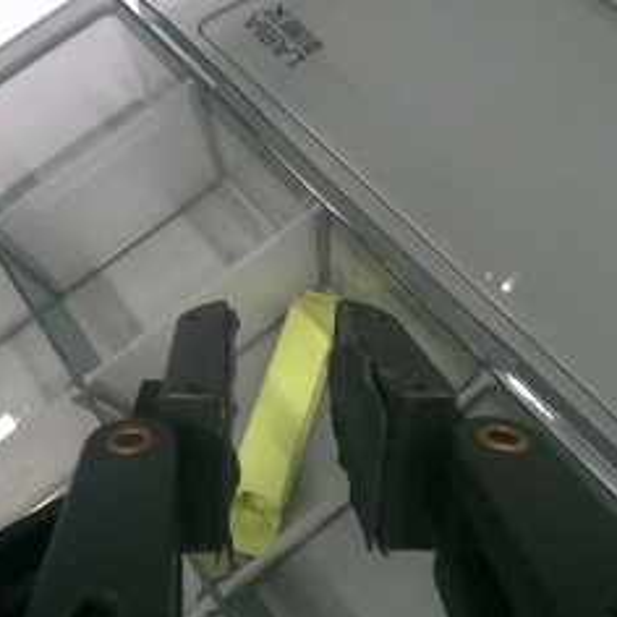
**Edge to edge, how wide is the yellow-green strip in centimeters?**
Looks like 1.4 centimeters.

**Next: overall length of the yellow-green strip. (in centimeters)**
Probably 6.5 centimeters.

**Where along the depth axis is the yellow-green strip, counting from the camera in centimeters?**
13.3 centimeters or so.

